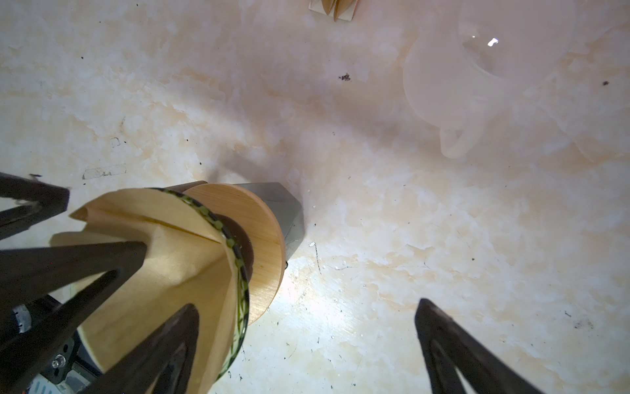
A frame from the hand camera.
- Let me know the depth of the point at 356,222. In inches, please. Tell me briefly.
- It's about 9.8 inches away.
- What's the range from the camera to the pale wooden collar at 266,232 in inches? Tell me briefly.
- Its depth is about 6.0 inches.
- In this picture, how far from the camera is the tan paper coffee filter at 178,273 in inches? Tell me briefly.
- It's roughly 5.7 inches from the lens.
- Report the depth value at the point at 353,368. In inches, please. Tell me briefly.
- Approximately 9.9 inches.
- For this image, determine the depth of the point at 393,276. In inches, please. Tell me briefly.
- I'd estimate 9.6 inches.
